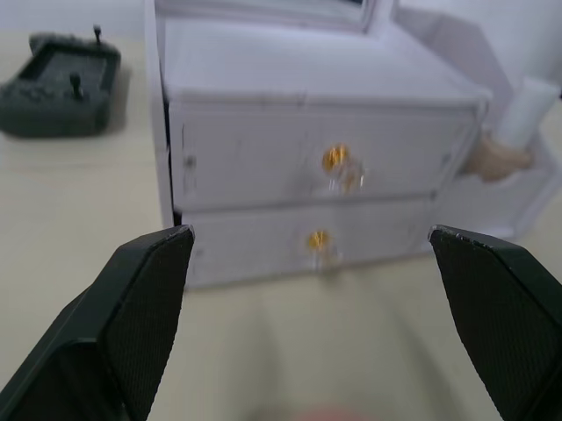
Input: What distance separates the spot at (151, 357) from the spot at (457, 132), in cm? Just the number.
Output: 18.0
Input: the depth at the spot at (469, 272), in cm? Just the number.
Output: 8.1
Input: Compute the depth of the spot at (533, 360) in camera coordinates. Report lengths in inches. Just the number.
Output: 2.4
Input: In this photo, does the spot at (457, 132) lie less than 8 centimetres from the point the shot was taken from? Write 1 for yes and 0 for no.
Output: 0
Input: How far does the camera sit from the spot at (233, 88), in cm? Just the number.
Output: 13.8
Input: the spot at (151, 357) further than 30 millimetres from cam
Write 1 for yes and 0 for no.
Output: 1
